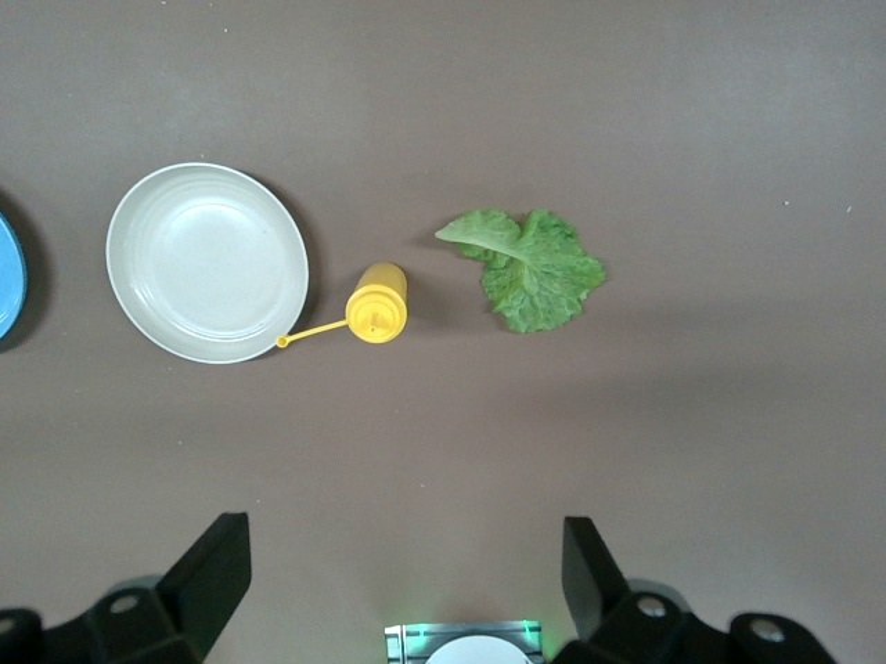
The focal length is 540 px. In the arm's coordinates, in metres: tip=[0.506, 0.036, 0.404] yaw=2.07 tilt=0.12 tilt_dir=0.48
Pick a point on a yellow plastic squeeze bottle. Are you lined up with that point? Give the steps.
Yellow plastic squeeze bottle: at (377, 314)
Where the gripper would land: (432, 300)
Error right in the picture ~ -0.039 m
Error up in the picture ~ 0.016 m, after correcting for the viewing angle (in raw pixels, the point is below the landing spot)
Picture right, in the arm's axes = (cos(yaw), sin(yaw)) = (cos(2.07), sin(2.07)) = (-0.479, 0.878)
Picture up, in the arm's axes = (-sin(yaw), cos(yaw)) = (-0.878, -0.479)
Move = error right * picture right + error up * picture up = -0.039 * (-0.479, 0.878) + 0.016 * (-0.878, -0.479) = (0.005, -0.042) m
Target = tip + move = (0.506, 0.036) + (0.005, -0.042) = (0.511, -0.006) m
Length of the move = sqrt(0.005**2 + (-0.042)**2) = 0.042 m
Lined up (within 0.02 m)? 0.042 >= 0.02, so no
